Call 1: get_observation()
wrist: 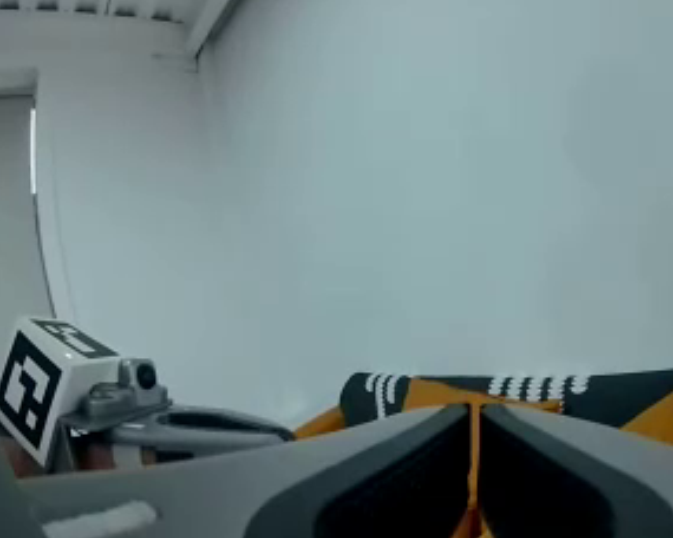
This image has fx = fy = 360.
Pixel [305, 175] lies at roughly one thousand five hundred seventy millimetres from the camera.
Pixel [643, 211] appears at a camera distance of five hundred sixty-five millimetres.
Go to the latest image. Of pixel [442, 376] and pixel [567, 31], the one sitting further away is pixel [442, 376].
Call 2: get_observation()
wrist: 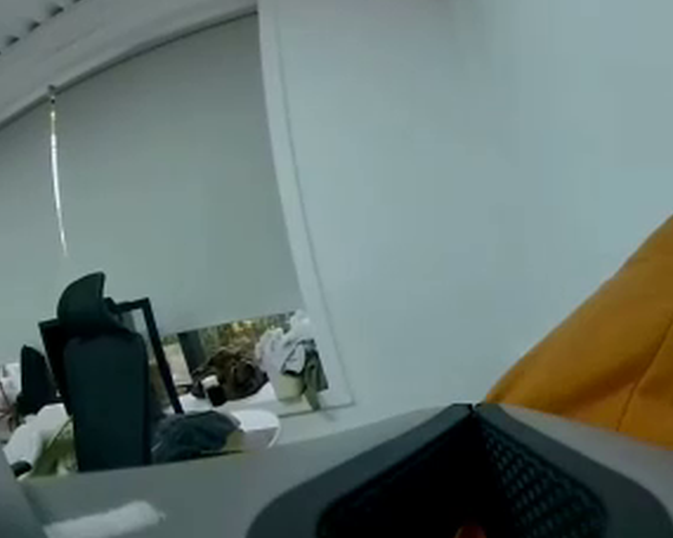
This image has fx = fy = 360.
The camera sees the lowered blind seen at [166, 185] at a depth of two thousand two hundred sixteen millimetres.
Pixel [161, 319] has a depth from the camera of two thousand three hundred sixty-eight millimetres.
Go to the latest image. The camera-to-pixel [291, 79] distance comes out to one thousand seven hundred seventy-four millimetres.
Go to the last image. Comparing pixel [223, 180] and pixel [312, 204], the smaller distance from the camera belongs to pixel [312, 204].
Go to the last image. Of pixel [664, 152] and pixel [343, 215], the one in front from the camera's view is pixel [664, 152].
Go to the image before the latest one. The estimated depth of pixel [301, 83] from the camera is one thousand four hundred ninety-six millimetres.
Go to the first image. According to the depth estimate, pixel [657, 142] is five hundred five millimetres from the camera.
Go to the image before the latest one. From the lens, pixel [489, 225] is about nine hundred ten millimetres away.
